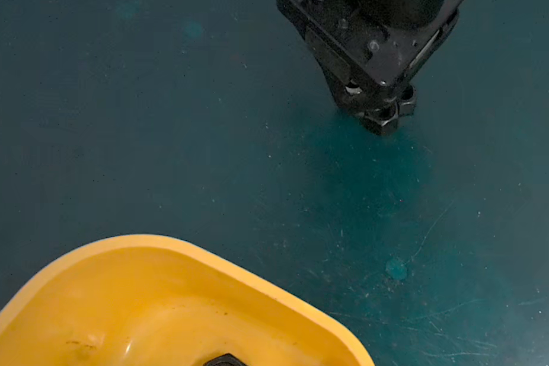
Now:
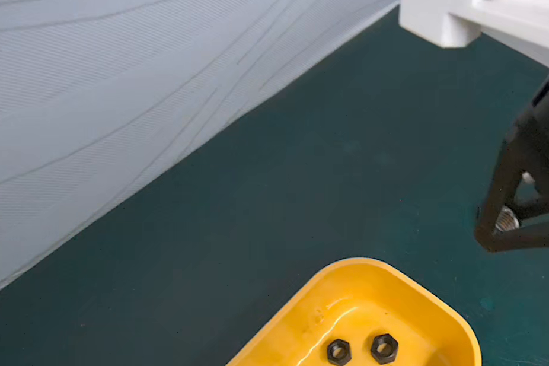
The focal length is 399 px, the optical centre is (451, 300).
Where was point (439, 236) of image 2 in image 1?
[305, 164]
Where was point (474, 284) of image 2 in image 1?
[371, 239]
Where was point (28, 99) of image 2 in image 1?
out of view
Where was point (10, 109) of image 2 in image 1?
out of view
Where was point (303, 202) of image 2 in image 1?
[38, 124]
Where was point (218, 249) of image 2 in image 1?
out of view
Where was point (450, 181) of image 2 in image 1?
[314, 64]
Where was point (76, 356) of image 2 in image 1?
out of view
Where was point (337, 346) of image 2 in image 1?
out of view
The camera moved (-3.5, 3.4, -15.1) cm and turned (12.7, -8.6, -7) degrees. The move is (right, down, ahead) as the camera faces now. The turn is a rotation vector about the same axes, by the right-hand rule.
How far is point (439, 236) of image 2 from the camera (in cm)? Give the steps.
Same point in image 1: (305, 164)
Lens distortion: small, but non-square pixels can throw off triangulation
Estimated depth ≈ 44.5 cm
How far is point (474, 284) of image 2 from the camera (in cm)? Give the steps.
Same point in image 1: (371, 239)
Lens distortion: small
With the camera's turn undone = (371, 239) rotated by (-12.7, 8.6, 7) degrees = (435, 323)
Parallax in x = 435 − 474 = -39 px
Pixels from centre = 435 − 451 = -16 px
Depth = (focal length × move right − pixels from centre × move ahead) / parallax = (399 × (-3.5) − (-16) × (-15.1)) / (-39) = (-1396.5 − 241.6) / (-39) = -1638.1 / (-39) = 42.0 cm
